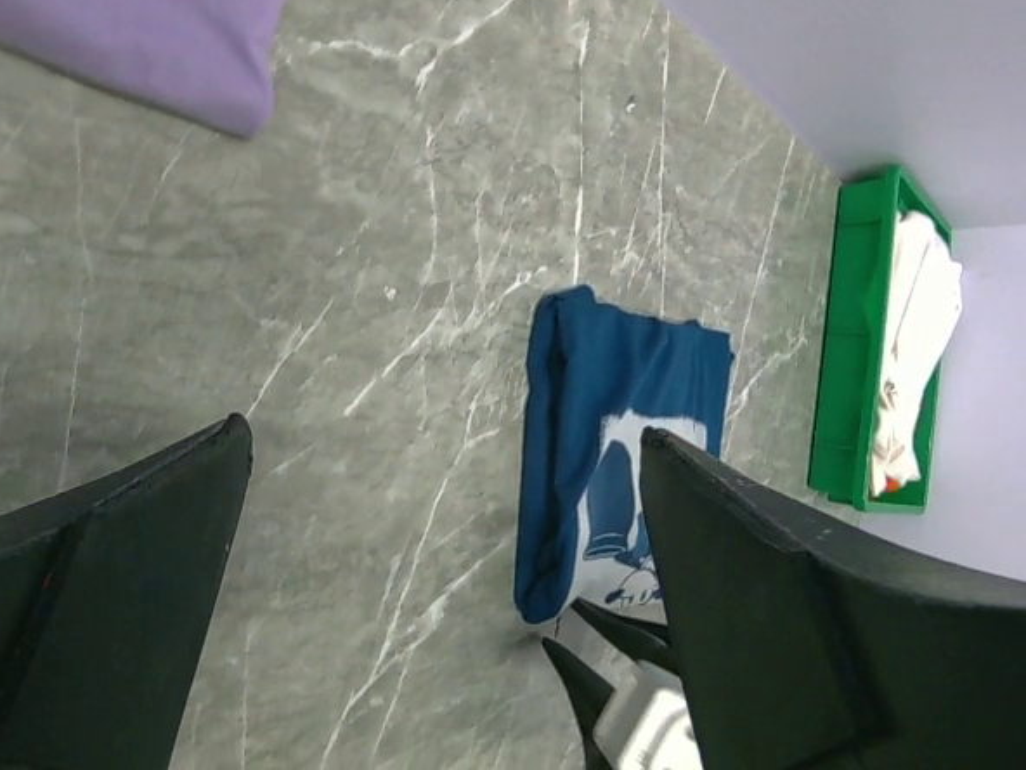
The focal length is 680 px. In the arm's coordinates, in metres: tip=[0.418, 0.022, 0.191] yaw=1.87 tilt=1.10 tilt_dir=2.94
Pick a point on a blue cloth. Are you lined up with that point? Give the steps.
Blue cloth: pixel (616, 371)
Spot straight below the gripper: (167, 403)
Error right in the image ≈ 0.269 m
Error up in the image ≈ 0.015 m
Image right, in the arm's axes = (cos(yaw), sin(yaw)) = (cos(1.87), sin(1.87)) = (-0.295, 0.956)
Image up, in the arm's axes = (-sin(yaw), cos(yaw)) = (-0.956, -0.295)
Move = error right × image right + error up × image up = 0.269 × (-0.295, 0.956) + 0.015 × (-0.956, -0.295) = (-0.094, 0.253) m
New position = tip + move = (0.418, 0.022) + (-0.094, 0.253) = (0.324, 0.275) m
Distance to move = √((-0.094)² + 0.253²) = 0.270 m
Lined up (within 0.02 m)? 0.270 ≥ 0.02, so no
